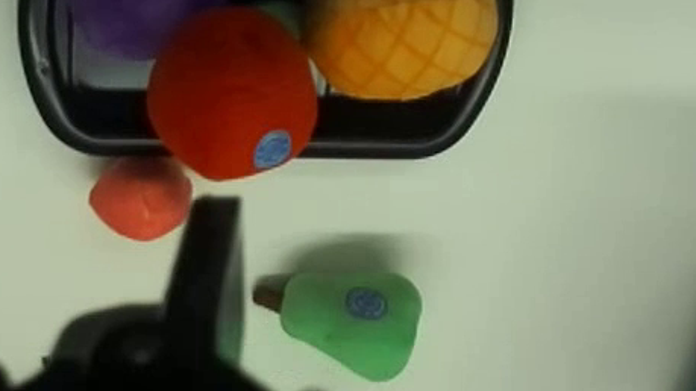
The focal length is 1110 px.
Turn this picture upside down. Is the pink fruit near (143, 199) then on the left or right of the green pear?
right
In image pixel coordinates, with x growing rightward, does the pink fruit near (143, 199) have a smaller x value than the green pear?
yes
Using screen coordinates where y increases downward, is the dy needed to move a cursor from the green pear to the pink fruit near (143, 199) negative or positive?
negative
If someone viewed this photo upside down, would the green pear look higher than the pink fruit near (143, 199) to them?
yes
